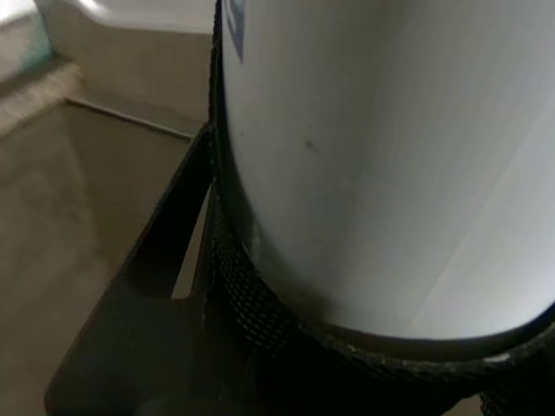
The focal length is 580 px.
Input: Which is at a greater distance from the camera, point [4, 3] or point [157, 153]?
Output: point [157, 153]
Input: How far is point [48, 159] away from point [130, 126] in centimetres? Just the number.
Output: 12
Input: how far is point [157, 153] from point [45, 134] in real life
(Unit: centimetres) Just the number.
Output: 17
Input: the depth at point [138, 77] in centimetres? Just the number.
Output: 82
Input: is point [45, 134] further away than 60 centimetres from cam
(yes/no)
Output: Yes
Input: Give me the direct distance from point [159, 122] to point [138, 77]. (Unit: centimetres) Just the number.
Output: 7
